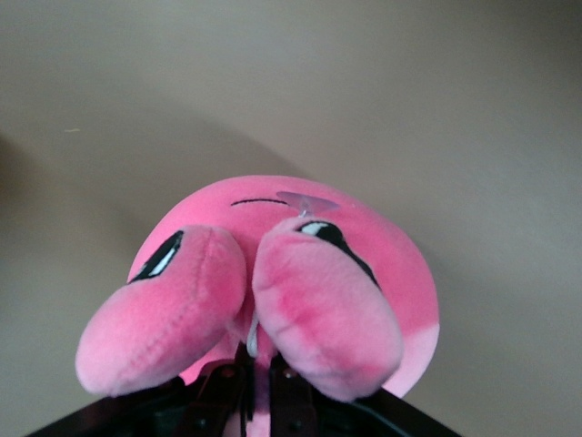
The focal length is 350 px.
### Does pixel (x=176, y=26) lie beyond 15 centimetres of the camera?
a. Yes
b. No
a

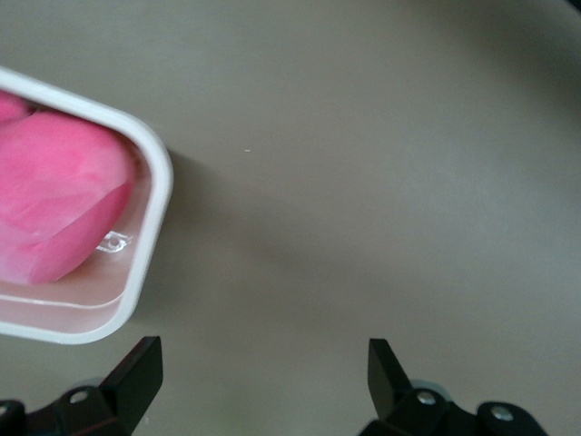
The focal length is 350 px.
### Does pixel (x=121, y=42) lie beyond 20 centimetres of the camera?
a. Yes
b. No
a

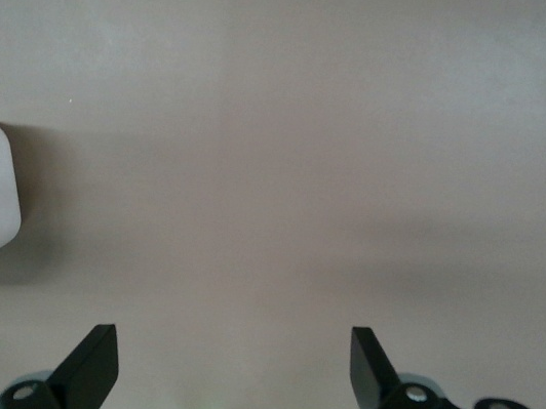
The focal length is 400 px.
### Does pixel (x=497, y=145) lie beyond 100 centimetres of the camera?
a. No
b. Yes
a

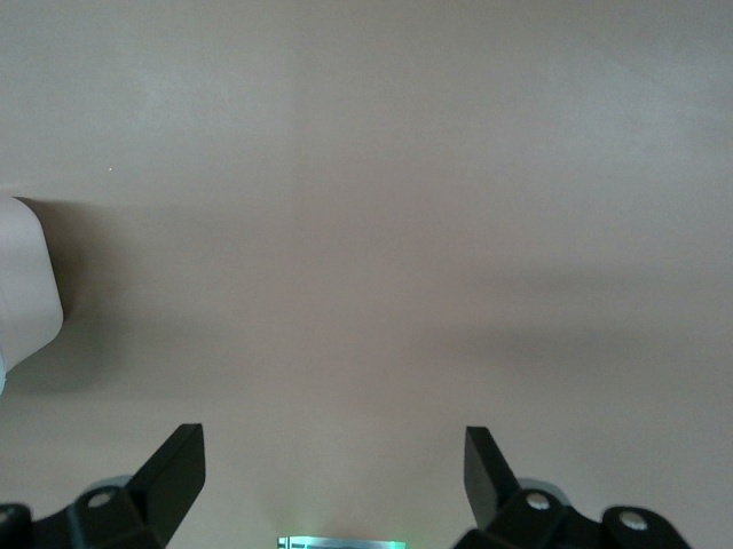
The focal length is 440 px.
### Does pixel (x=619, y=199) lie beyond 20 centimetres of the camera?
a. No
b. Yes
b

